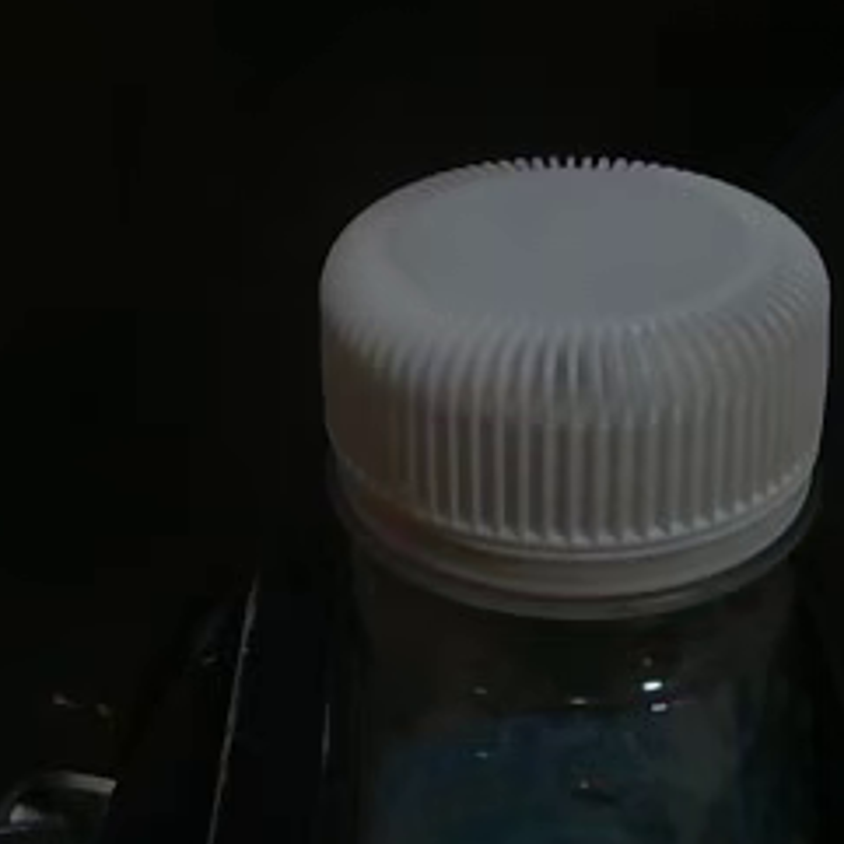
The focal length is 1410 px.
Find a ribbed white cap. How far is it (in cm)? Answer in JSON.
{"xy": [583, 369], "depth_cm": 6.8}
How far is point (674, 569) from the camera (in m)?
0.072
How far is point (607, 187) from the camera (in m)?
0.083
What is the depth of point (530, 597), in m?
0.072
